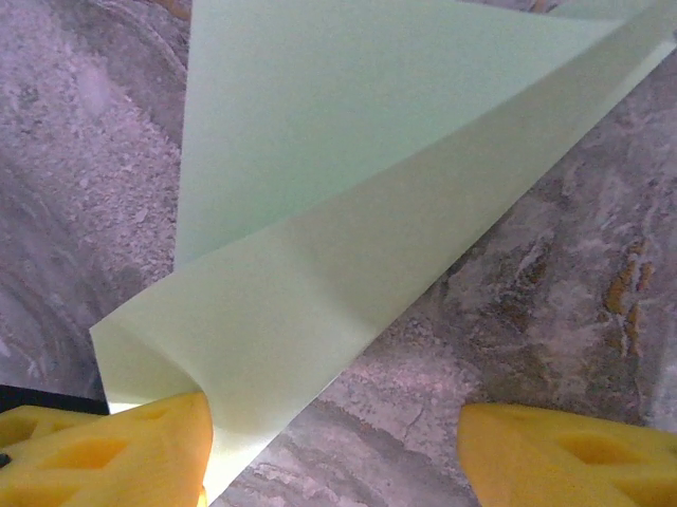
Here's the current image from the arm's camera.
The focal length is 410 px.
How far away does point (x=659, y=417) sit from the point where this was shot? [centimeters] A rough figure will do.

It's roughly 7 centimeters from the lens.

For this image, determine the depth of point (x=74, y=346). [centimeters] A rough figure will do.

I'd estimate 15 centimeters.

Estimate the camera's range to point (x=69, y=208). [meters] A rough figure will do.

Approximately 0.13 meters.

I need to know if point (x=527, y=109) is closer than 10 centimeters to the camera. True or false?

True

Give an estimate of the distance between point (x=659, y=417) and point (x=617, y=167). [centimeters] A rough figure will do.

The distance is about 5 centimeters.

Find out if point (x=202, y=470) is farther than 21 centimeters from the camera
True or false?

False

